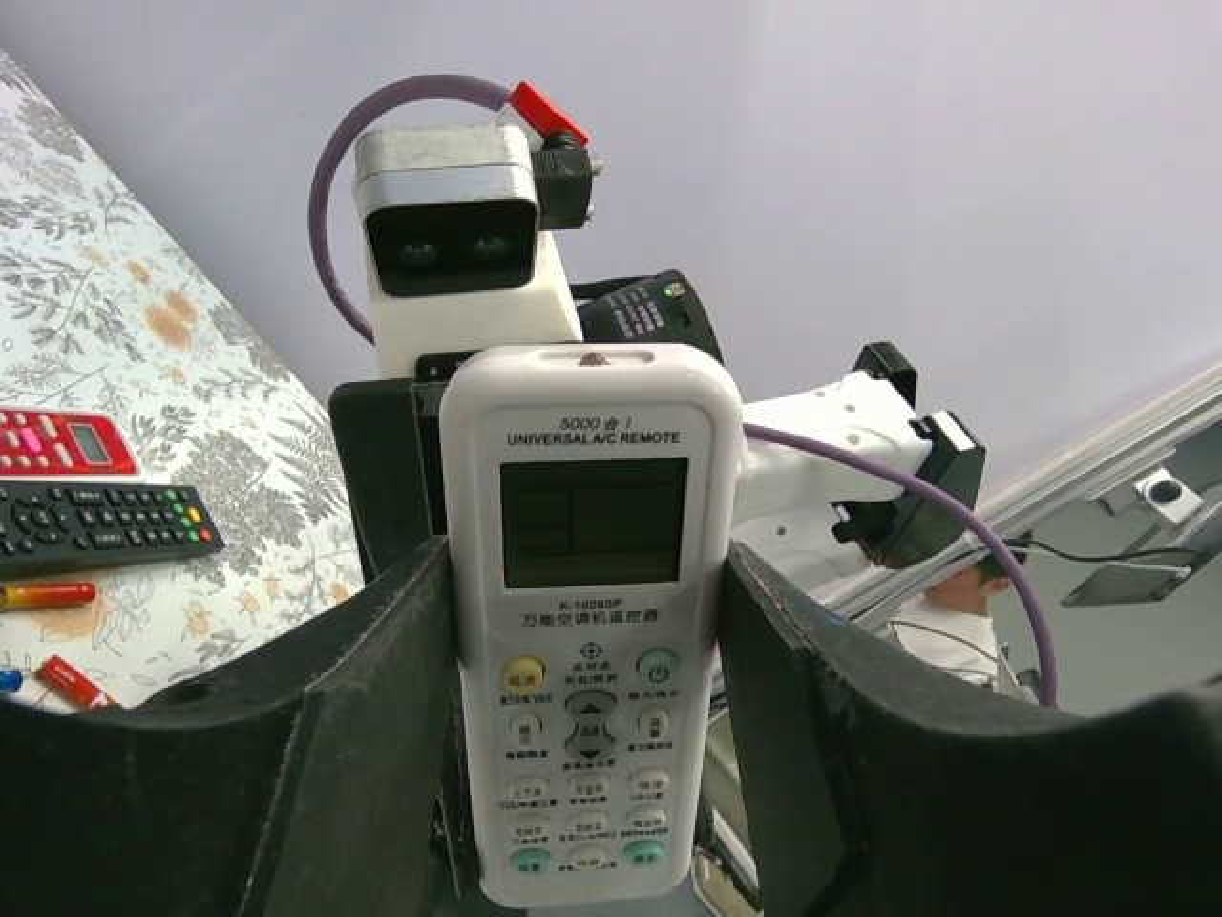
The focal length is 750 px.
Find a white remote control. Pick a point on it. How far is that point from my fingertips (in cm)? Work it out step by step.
Where the fingertips would meet: pixel (589, 556), depth ~ 14.9 cm
White remote control: pixel (592, 453), depth ~ 12.1 cm
Ahead = object depth - fingertip depth = 12.1 - 14.9 = -2.8 cm
Right of the fingertips ~ 0.1 cm
Down from the fingertips ~ -2.0 cm
Distance = sqrt(ahead**2 + right**2 + down**2) = sqrt((-2.8)**2 + 0.1**2 + (-2.0)**2) = 3.4 cm
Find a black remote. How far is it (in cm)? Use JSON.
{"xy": [83, 524], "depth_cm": 37.7}
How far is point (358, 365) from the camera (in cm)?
75.4
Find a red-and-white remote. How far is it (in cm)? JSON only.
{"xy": [44, 444], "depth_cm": 39.1}
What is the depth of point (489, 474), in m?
0.12
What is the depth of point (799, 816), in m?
0.09
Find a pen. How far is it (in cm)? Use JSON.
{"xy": [35, 597], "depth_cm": 34.5}
